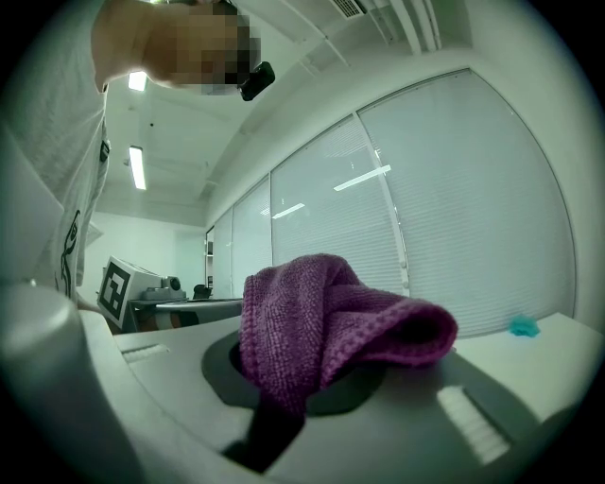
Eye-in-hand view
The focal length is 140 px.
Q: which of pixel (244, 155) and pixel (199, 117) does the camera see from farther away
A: pixel (244, 155)
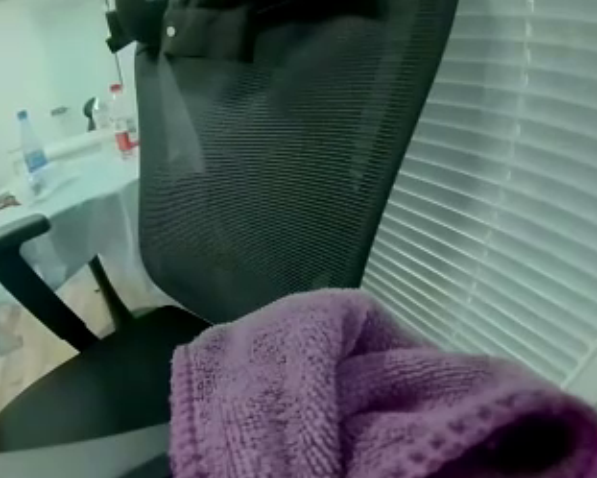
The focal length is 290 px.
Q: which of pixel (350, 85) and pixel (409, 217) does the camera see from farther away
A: pixel (409, 217)
